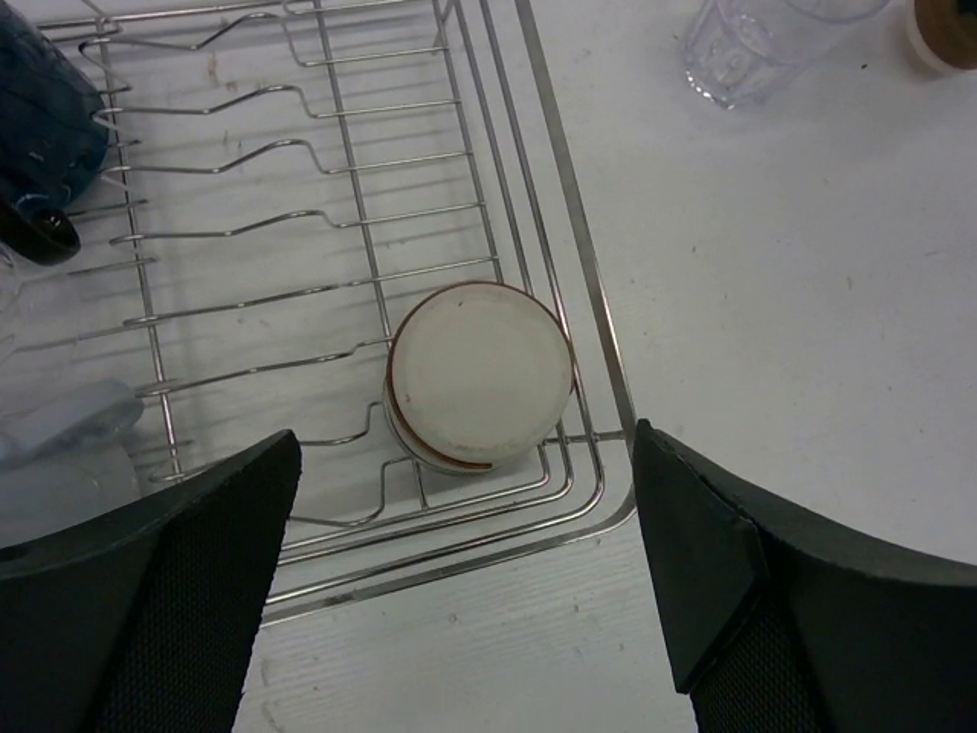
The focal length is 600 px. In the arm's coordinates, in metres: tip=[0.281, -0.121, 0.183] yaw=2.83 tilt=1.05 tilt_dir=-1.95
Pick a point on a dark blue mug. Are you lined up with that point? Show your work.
Dark blue mug: pixel (52, 144)
Spot straight below the gripper: (440, 481)
Error right in the image ≈ -0.171 m
Error up in the image ≈ 0.139 m
Image right, in the arm's axes = (cos(yaw), sin(yaw)) = (cos(2.83), sin(2.83)) = (-0.952, 0.307)
Image up, in the arm's axes = (-sin(yaw), cos(yaw)) = (-0.307, -0.952)
Move = error right × image right + error up × image up = -0.171 × (-0.952, 0.307) + 0.139 × (-0.307, -0.952) = (0.120, -0.185) m
Target = tip + move = (0.281, -0.121) + (0.120, -0.185) = (0.401, -0.306) m
Length of the move = √(0.120² + (-0.185)²) = 0.221 m
Lined up (within 0.02 m)? 0.221 ≥ 0.02, so no
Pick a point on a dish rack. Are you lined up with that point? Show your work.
Dish rack: pixel (321, 164)
Spot straight below the gripper: (440, 481)
Error right in the image ≈ -0.070 m
Error up in the image ≈ 0.173 m
Image right, in the arm's axes = (cos(yaw), sin(yaw)) = (cos(2.83), sin(2.83)) = (-0.952, 0.307)
Image up, in the arm's axes = (-sin(yaw), cos(yaw)) = (-0.307, -0.952)
Move = error right × image right + error up × image up = -0.070 × (-0.952, 0.307) + 0.173 × (-0.307, -0.952) = (0.014, -0.186) m
Target = tip + move = (0.281, -0.121) + (0.014, -0.186) = (0.295, -0.307) m
Length of the move = √(0.014² + (-0.186)²) = 0.187 m
Lined up (within 0.02 m)? 0.187 ≥ 0.02, so no
